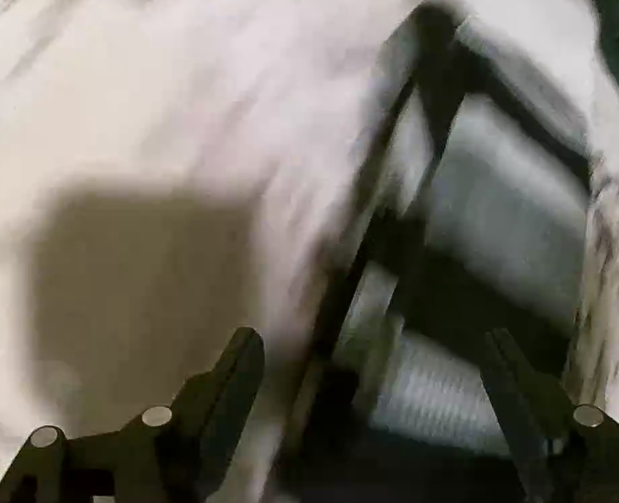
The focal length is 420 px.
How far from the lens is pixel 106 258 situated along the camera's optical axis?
0.160 metres

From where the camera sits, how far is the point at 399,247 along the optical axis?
0.213 m

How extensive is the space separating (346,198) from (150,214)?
0.352 feet

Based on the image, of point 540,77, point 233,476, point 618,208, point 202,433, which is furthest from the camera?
point 618,208

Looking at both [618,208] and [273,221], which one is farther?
[618,208]

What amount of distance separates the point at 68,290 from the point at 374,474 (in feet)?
0.543

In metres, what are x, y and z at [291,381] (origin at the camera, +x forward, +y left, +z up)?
(0.192, 0.010, -0.063)

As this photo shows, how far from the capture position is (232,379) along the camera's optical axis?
9.0 centimetres

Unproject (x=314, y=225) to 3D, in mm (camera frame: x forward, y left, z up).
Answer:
(213, -3, 14)

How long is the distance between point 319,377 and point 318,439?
1.21 inches

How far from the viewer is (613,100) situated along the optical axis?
1.643 feet

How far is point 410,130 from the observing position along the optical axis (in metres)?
0.237

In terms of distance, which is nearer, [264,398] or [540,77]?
[264,398]

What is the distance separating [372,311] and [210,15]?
18.2 cm

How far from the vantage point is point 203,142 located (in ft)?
0.619

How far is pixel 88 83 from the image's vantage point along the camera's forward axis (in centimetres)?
16.2

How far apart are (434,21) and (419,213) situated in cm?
18.2

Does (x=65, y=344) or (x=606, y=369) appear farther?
(x=606, y=369)

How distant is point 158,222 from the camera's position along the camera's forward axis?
173mm

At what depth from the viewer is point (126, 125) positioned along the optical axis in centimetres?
17.0

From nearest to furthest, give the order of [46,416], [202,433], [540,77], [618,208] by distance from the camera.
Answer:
[202,433] → [46,416] → [540,77] → [618,208]

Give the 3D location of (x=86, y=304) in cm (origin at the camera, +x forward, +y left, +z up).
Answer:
(15.2, 9.3, -2.3)

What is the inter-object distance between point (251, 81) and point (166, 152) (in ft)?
0.206
